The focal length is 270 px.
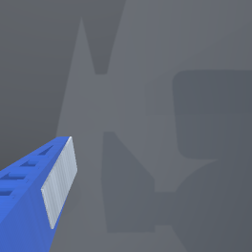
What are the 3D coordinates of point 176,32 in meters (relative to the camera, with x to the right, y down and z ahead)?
(0.023, -0.043, 0.123)

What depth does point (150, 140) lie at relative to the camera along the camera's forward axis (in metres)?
0.151

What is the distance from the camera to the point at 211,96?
135 millimetres

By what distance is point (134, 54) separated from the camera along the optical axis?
0.130 m

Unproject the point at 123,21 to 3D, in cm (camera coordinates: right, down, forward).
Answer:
(-0.1, -4.7, 12.3)

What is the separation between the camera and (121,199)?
0.172 metres

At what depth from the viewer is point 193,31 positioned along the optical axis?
122mm

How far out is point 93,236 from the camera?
189mm

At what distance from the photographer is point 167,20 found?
0.397ft

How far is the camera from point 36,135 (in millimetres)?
156

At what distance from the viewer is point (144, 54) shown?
0.129 m
